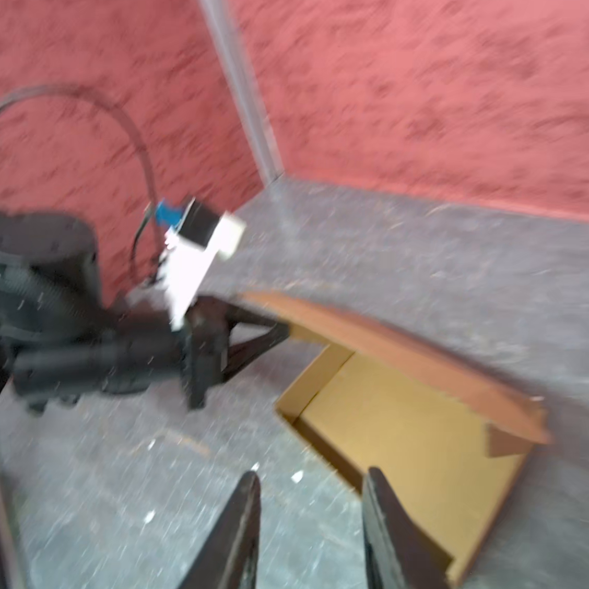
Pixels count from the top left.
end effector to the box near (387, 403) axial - 22.1 centimetres
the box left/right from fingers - right 9.0 centimetres
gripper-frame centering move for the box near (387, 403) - right 9.0 centimetres; down 18.4 centimetres
